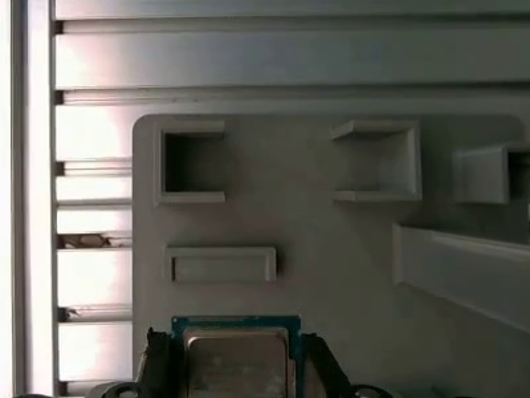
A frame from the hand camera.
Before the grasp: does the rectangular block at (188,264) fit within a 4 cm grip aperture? yes
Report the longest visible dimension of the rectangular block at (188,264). I'd say 5.6 cm.
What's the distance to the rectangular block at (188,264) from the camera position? About 27.1 cm from the camera.
